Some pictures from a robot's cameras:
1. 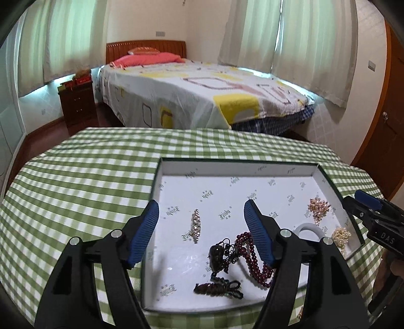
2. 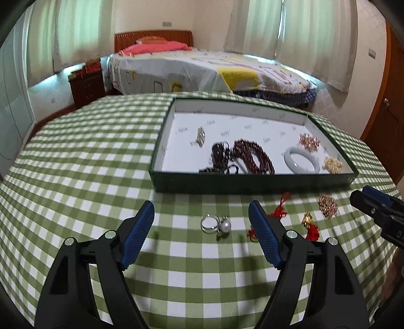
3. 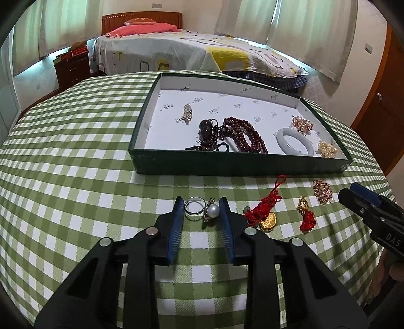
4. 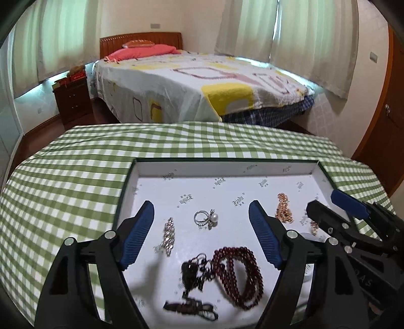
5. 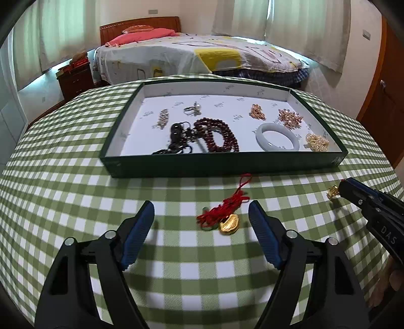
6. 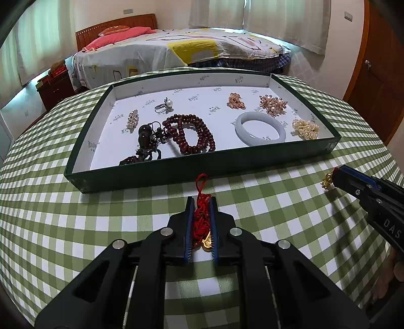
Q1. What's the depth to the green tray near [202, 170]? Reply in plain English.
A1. Somewhere near 0.134 metres.

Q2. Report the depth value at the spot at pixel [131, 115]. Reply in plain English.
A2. The camera is 0.200 metres from the spot at pixel [131, 115].

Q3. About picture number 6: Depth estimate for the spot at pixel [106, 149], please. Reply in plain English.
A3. I'd estimate 0.167 metres.

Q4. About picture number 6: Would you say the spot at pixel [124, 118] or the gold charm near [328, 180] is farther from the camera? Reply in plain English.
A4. The spot at pixel [124, 118] is more distant.

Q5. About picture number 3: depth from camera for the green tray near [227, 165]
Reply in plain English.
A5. I'd estimate 0.147 metres.

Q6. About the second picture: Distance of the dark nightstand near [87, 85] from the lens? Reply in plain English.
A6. It's about 1.324 metres away.

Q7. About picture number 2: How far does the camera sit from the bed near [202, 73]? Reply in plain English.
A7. About 0.486 metres from the camera.

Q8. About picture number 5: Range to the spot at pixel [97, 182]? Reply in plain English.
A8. About 0.151 metres.

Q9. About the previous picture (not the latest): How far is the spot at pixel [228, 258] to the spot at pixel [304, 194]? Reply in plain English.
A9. About 0.114 metres.

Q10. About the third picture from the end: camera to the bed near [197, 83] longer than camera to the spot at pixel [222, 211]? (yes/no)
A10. yes

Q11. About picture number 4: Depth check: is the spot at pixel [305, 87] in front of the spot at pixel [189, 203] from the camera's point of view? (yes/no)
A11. no

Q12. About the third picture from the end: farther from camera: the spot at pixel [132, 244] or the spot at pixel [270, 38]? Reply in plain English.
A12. I'd go with the spot at pixel [270, 38].

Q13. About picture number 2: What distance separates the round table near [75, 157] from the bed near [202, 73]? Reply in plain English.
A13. approx 0.471 metres

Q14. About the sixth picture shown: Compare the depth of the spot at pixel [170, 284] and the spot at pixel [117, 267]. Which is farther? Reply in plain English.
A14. That's the spot at pixel [170, 284].

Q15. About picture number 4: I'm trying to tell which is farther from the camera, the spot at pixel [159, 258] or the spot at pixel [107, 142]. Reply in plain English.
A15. The spot at pixel [107, 142] is the farther one.

